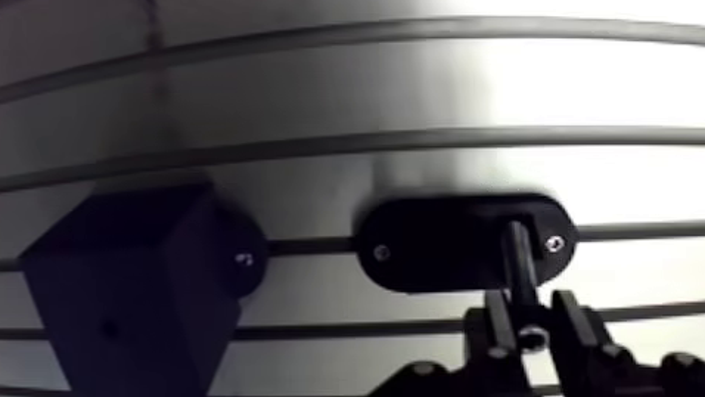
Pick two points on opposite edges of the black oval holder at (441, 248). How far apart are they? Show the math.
True size: about 10.8 cm
Opposite edges: (351, 247), (578, 237)
Apparent size = sqrt((578 - 351)^2 + (247 - 237)^2) = 227 px
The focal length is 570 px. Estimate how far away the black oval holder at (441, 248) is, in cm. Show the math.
Distance from the camera = focal length * true size / apparent size = 570 * 10.8 / 227 = 27.1 cm
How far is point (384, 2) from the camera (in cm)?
22.1
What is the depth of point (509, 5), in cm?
22.3
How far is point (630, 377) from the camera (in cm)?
12.3
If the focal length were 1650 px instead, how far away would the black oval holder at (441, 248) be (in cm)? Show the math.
Distance from the camera = focal length * true size / apparent size = 1650 * 10.8 / 227 = 78.5 cm
